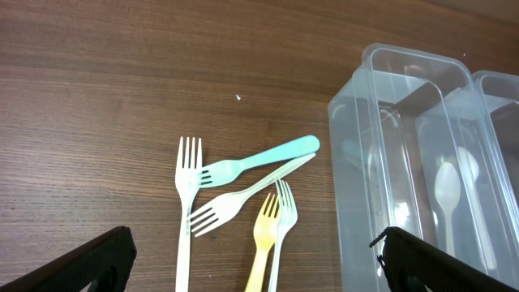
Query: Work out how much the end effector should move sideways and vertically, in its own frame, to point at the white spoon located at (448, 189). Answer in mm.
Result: 229 millimeters to the right and 113 millimeters down.
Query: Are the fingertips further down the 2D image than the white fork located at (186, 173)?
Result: Yes.
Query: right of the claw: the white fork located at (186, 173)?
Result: No.
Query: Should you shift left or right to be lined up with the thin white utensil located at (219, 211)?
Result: Left.
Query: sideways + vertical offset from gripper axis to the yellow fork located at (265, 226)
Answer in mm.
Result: 8 millimeters to the right and 124 millimeters down.
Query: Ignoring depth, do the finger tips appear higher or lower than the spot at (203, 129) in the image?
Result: Lower.
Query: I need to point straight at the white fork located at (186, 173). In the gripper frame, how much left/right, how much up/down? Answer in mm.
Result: 74 millimeters to the left and 74 millimeters down.
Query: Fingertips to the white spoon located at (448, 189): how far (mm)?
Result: 318 millimeters.
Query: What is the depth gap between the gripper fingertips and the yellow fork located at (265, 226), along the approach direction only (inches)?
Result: 5.5 inches.
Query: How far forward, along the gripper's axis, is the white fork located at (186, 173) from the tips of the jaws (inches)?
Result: 6.4 inches.
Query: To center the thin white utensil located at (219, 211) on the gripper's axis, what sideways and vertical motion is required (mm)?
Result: 40 millimeters to the left and 106 millimeters down.
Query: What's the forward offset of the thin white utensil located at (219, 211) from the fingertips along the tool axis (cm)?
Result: 14.2 centimeters.
